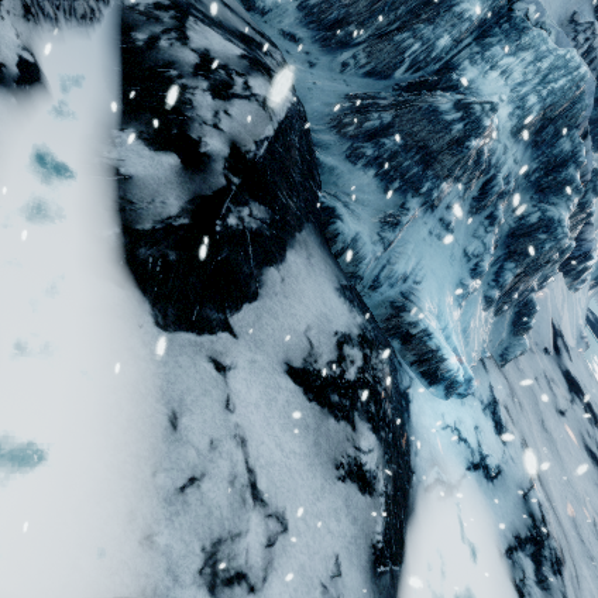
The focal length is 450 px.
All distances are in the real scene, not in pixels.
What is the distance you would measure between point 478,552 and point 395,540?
3268 mm

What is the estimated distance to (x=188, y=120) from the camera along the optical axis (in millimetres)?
6114

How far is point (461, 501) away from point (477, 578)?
1.24m

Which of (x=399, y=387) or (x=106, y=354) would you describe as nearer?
(x=106, y=354)

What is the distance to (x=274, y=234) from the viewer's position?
263 inches

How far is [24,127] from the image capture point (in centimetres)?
479

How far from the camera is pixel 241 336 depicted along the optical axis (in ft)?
18.6

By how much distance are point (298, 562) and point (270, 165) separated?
513 cm

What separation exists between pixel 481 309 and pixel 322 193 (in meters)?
6.24

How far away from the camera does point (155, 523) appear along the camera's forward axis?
421 cm

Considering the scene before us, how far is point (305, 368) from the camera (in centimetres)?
622

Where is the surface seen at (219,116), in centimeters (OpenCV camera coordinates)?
(-119, -269, 639)

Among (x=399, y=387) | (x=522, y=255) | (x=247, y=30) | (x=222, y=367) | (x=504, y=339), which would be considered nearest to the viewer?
(x=222, y=367)

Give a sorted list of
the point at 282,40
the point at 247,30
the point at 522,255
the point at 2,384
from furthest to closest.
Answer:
1. the point at 522,255
2. the point at 282,40
3. the point at 247,30
4. the point at 2,384

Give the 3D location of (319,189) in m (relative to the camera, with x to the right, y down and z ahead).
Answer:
(0.36, -2.15, 8.76)

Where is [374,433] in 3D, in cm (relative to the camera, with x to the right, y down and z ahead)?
(103, 190, 674)

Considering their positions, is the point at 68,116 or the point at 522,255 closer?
the point at 68,116

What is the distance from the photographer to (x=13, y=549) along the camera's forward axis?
346 cm

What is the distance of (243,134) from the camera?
21.3 feet

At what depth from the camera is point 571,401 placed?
18404mm

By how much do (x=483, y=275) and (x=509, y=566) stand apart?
20.3 feet

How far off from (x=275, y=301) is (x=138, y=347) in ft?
6.86

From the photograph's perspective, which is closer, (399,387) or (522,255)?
(399,387)
